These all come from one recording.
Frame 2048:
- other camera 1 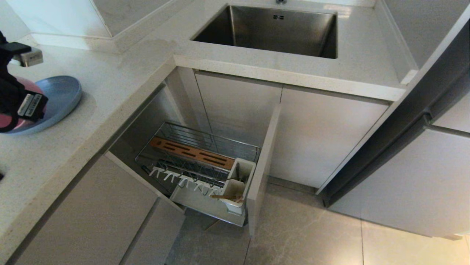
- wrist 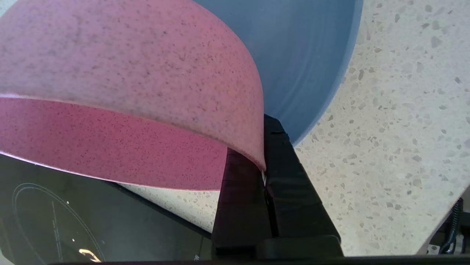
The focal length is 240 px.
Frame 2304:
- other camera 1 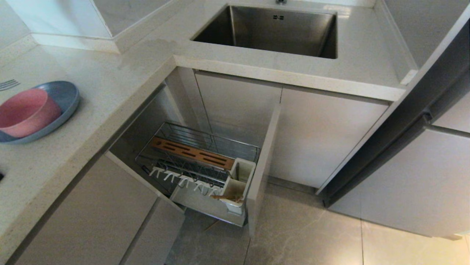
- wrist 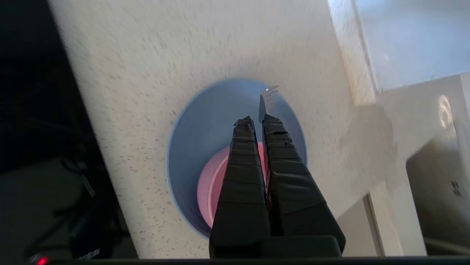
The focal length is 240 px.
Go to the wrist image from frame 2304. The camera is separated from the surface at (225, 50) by 30.7 cm.
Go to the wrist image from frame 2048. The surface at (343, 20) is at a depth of 11.1 cm.
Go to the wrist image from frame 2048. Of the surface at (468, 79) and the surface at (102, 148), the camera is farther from the surface at (102, 148).
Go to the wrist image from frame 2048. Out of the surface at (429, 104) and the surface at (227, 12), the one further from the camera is the surface at (227, 12).
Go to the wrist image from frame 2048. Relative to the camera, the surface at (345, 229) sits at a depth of 15.4 cm.
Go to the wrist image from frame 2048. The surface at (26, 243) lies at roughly 39.9 cm from the camera.
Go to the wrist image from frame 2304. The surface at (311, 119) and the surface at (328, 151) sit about 6.3 cm from each other.
